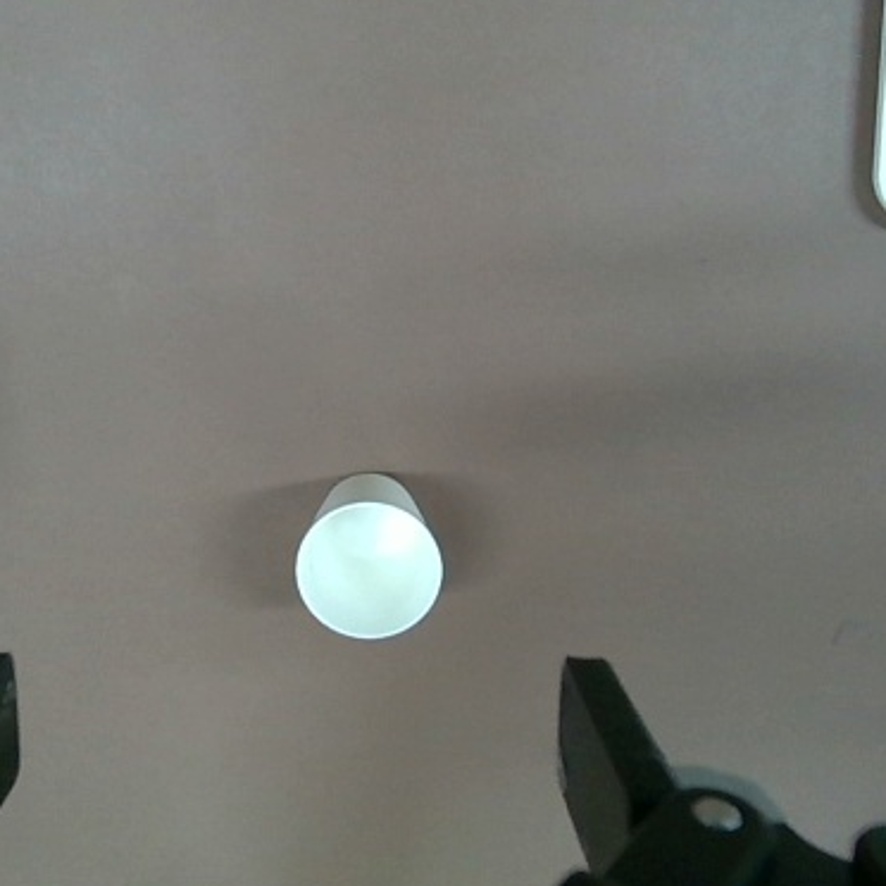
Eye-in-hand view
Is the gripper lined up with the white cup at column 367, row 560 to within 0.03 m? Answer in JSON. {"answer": false}
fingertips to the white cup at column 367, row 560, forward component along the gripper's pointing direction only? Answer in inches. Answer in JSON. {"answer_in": 13}
